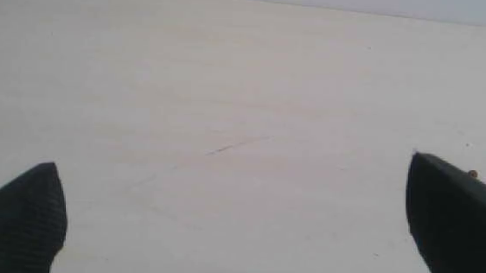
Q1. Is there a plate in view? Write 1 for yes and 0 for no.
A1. 0

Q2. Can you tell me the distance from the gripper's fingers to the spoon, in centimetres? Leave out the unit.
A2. not visible

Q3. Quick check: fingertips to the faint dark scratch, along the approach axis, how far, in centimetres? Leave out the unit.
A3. 25.4

